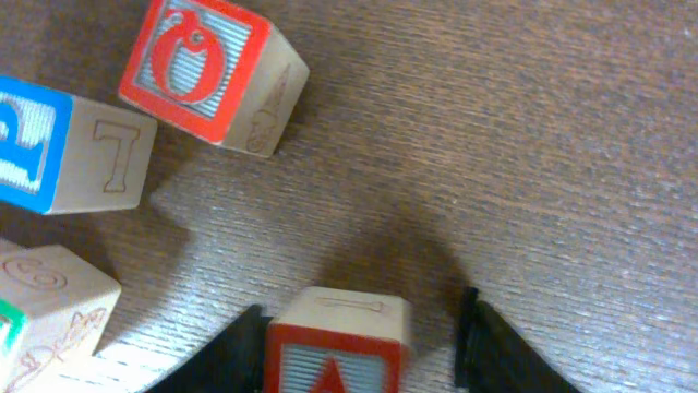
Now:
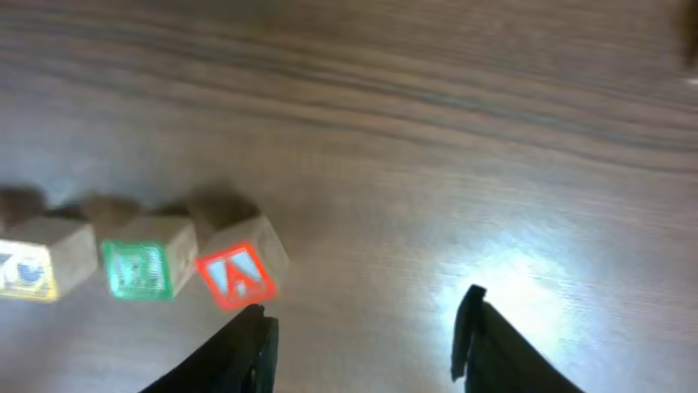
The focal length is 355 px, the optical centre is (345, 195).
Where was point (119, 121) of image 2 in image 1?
out of view
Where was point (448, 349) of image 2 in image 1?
out of view
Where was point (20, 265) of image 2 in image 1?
out of view
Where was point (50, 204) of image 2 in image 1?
out of view
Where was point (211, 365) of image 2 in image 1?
on the gripper
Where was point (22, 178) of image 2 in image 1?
out of view
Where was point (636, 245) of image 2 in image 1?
out of view
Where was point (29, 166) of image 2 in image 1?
out of view
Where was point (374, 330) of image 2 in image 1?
out of view
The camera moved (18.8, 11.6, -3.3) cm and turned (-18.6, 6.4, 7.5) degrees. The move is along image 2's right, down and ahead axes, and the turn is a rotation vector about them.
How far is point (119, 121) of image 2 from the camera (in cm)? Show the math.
Match in image 1: out of view, so can't triangulate
Depth ≈ 17.0 cm
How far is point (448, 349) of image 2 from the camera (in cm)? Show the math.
Match in image 1: out of view, so can't triangulate
Depth ≈ 21.2 cm
